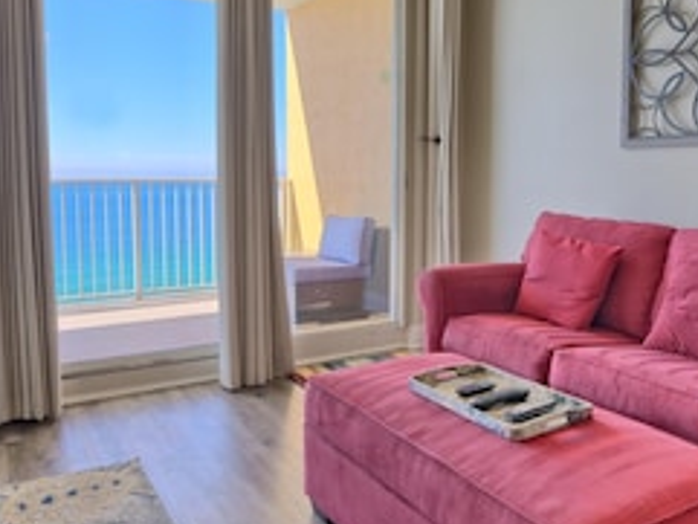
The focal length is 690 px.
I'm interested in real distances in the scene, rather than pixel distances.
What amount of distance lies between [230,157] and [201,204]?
2306 millimetres

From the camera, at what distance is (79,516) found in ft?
7.31

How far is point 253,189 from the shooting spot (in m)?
3.47

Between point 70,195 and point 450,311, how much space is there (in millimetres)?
3451

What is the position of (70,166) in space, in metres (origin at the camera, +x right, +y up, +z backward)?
(-2.05, 0.72, -5.16)

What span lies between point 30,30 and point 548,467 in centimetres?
268

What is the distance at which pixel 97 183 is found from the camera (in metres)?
5.30

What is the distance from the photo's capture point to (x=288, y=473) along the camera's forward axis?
257 cm

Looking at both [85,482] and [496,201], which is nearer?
[85,482]

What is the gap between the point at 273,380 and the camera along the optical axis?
3.68 metres

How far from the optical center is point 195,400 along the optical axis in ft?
11.1

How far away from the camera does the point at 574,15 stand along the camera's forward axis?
11.3ft

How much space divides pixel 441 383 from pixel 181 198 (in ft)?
13.4

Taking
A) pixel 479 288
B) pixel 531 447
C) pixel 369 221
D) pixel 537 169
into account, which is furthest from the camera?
pixel 369 221

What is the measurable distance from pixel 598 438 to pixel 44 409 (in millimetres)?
2456

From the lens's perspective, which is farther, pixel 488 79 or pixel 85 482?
pixel 488 79

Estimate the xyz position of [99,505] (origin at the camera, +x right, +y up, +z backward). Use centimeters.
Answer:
(-80, -78, -230)

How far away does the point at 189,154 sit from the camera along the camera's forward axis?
5529 millimetres

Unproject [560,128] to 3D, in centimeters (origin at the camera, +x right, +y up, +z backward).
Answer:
(111, 71, -358)

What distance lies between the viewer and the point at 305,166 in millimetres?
6137

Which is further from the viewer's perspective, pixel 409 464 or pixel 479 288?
pixel 479 288

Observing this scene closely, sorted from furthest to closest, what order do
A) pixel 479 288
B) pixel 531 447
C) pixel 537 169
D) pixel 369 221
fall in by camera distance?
pixel 369 221 → pixel 537 169 → pixel 479 288 → pixel 531 447

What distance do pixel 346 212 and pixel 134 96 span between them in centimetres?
191
